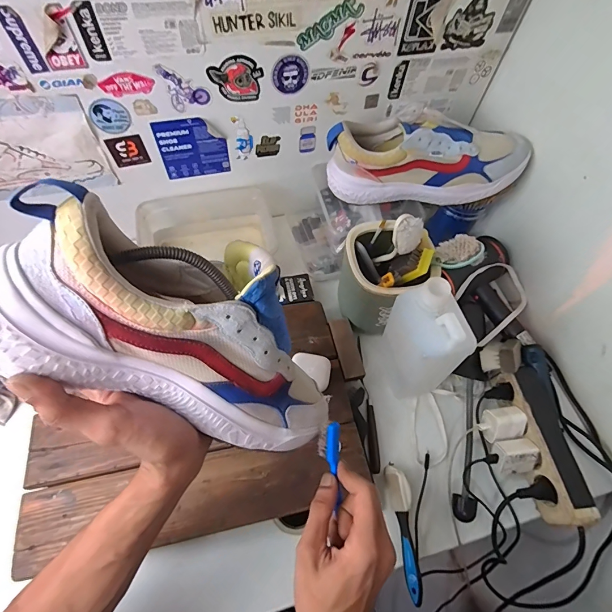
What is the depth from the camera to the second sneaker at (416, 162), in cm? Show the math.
Opposite edges: (330, 157), (531, 157)
True span across the line of sight ≈ 30.5 cm
Span in the image = 531 - 330 = 201 px
Focal length ≈ 360 px
Depth = focal length * true span / span in the image = 360 * 30.5 / 201 = 54.6 cm
